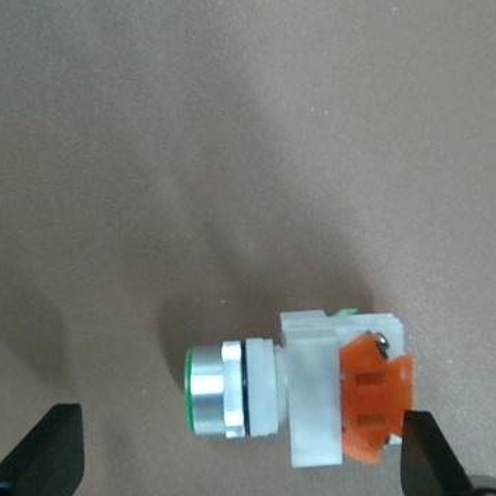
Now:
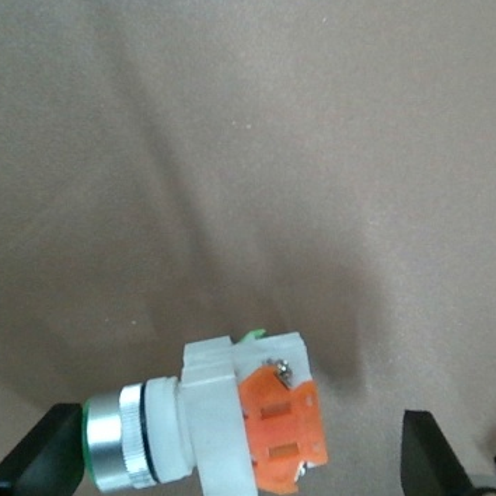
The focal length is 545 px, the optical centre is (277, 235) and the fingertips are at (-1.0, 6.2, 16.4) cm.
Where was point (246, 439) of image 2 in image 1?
[338, 403]
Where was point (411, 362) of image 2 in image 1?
[489, 336]
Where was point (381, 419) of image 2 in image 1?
[462, 394]
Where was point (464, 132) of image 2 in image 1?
out of view
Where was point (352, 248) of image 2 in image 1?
[429, 225]
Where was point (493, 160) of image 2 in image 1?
out of view
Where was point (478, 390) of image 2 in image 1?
out of view
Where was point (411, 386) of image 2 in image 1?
[490, 360]
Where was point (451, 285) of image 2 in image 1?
out of view
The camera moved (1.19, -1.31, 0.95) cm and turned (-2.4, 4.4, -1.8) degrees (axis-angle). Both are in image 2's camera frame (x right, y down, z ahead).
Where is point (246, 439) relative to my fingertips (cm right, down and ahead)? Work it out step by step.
Match in image 1: (338, 403)
Lens distortion: small
Corrected for the turn = (338, 403) rotated by (2.4, -4.4, 1.8) degrees = (291, 379)
Disparity in y = 379 − 439 = -60 px
Pixels from centre = 379 − 235 = 144 px
Depth = (focal length × move down − pixels from centre × move ahead) / disparity = (545 × (-1.31) − 144 × 0.95) / (-60) = (-713.95 − 136.8) / (-60) = -850.75 / (-60) = 14.2 cm
Right of the camera = (x − centre x) × depth / focal length = (246 − 277) × 14.2 / 545 = -0.8 cm
Down from the camera = (y − centre y) × depth / focal length = (439 − 235) × 14.2 / 545 = 5.3 cm
Offset = (right, down, depth) − fingertips = (-0.8, 5.3, 14.2) − (-1.0, 6.2, 16.4) = (0.2, -0.9, -2.2) cm
Between the fingers? maybe
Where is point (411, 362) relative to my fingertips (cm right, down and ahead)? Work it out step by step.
Match in image 1: (489, 336)
Lens distortion: small
Corrected for the turn = (489, 336) rotated by (2.4, -4.4, 1.8) degrees = (438, 316)
Disparity in y = 316 − 362 = -46 px
Pixels from centre = 316 − 235 = 81 px
Depth = (focal length × move down − pixels from centre × move ahead) / disparity = (545 × (-1.31) − 81 × 0.95) / (-46) = (-713.95 − 76.95) / (-46) = -790.9 / (-46) = 17.2 cm
Right of the camera = (x − centre x) × depth / focal length = (411 − 277) × 17.2 / 545 = 4.2 cm
Down from the camera = (y − centre y) × depth / focal length = (362 − 235) × 17.2 / 545 = 4.0 cm
Offset = (right, down, depth) − fingertips = (4.2, 4.0, 17.2) − (-1.0, 6.2, 16.4) = (5.2, -2.2, 0.8) cm
Between the fingers? no
